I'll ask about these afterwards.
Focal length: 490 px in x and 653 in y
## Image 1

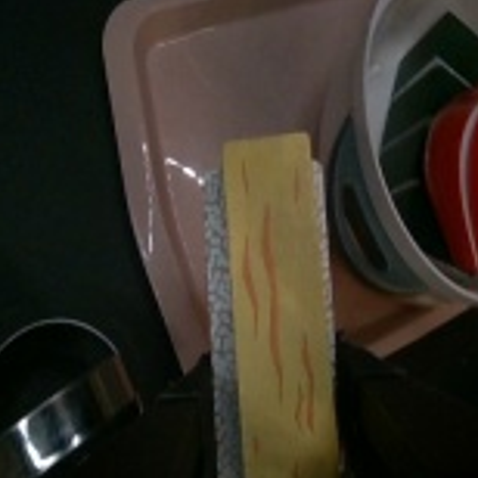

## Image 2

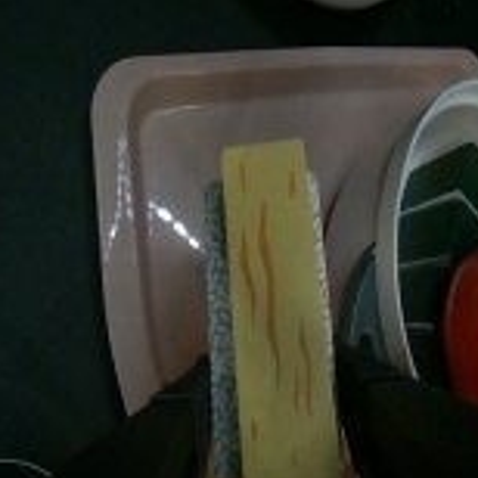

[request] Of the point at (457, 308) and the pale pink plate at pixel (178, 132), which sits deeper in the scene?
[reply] pale pink plate at pixel (178, 132)
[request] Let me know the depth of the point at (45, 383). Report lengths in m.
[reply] 0.175
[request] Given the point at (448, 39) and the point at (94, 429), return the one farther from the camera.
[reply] point at (448, 39)
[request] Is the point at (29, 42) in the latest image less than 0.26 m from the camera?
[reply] yes
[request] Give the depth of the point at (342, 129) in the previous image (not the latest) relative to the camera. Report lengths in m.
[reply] 0.214
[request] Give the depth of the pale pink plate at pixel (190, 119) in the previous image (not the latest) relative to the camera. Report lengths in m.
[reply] 0.249
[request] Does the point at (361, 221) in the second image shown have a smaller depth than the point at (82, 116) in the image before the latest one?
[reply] yes
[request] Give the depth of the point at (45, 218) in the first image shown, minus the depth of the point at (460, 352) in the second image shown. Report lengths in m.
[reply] 0.038
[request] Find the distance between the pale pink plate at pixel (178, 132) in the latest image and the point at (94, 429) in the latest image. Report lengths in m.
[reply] 0.099
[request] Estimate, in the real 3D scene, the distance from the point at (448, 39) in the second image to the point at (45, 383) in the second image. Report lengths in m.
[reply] 0.272
